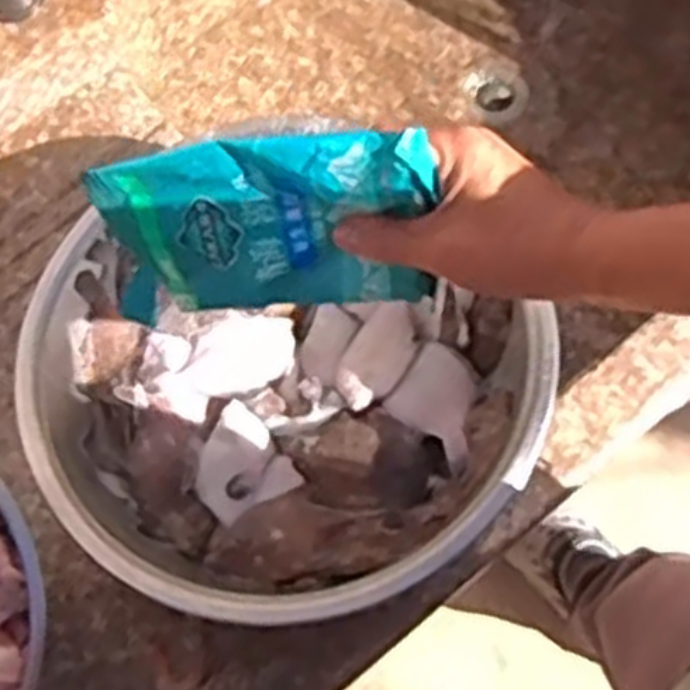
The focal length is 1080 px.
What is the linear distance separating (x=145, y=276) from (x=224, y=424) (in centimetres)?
12.7

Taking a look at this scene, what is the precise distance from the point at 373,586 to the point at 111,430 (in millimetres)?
198

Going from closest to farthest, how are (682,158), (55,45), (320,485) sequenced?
1. (320,485)
2. (55,45)
3. (682,158)

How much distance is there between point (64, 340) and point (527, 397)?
0.935 ft

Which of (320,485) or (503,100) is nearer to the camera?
(320,485)

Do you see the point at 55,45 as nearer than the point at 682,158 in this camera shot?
Yes

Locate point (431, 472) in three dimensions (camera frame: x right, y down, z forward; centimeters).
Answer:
(4.9, 7.2, 63.9)

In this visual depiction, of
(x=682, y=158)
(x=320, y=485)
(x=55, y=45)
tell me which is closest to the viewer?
(x=320, y=485)

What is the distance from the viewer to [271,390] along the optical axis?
2.251ft

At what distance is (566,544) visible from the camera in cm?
129.3

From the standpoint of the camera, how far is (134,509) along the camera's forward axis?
25.81 inches

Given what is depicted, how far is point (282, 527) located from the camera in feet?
2.06

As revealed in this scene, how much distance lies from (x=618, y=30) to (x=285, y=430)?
527 mm

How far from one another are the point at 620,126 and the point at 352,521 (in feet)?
1.60

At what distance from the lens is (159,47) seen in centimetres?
89.5

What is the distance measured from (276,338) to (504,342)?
151 millimetres

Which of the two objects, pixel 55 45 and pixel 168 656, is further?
pixel 55 45

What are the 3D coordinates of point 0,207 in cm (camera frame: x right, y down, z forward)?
(-25.7, -10.3, 78.9)

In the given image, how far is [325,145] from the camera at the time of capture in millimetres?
489

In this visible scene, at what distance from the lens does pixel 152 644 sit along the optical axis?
2.160 ft

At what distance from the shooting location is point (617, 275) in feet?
1.59

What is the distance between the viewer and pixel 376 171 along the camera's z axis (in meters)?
0.49

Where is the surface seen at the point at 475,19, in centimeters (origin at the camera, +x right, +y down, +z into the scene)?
(11.8, -29.7, 97.5)
